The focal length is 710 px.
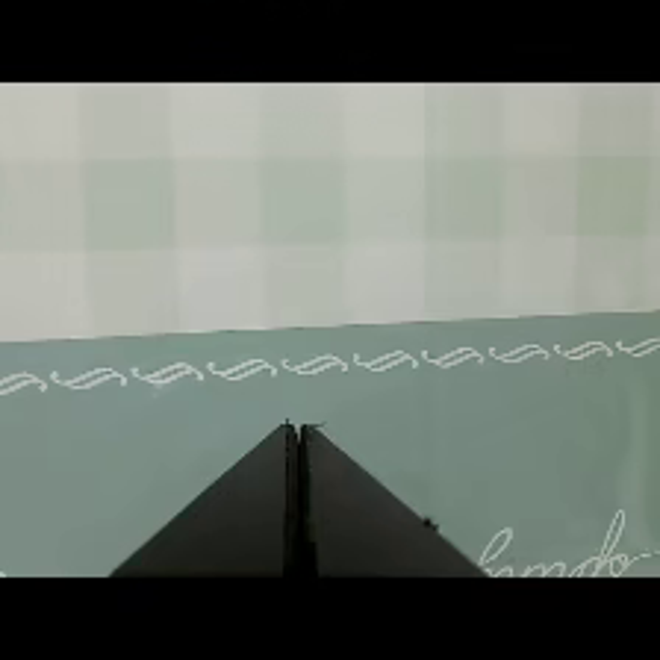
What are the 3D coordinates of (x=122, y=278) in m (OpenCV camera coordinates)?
(-0.084, -0.029, 0.320)

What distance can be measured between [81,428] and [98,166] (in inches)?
4.67

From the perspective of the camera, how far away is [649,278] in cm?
36.3

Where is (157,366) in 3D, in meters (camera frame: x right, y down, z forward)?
(-0.069, 0.012, 0.327)

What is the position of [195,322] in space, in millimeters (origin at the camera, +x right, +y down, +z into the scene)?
(-52, -9, 328)

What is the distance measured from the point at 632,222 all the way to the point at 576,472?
132 mm

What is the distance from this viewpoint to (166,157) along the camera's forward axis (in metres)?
0.316

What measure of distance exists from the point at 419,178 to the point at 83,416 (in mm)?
192

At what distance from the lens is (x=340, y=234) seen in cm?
33.4

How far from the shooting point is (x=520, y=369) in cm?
35.8

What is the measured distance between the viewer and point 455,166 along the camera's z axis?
338 mm

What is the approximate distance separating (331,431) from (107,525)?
0.115m

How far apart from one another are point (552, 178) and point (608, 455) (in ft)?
0.483

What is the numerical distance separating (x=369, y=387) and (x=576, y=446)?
116 mm

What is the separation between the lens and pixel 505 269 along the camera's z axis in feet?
1.147

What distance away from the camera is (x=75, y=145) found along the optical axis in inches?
12.15

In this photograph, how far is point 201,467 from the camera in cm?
33.6

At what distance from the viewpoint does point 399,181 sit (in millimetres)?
335
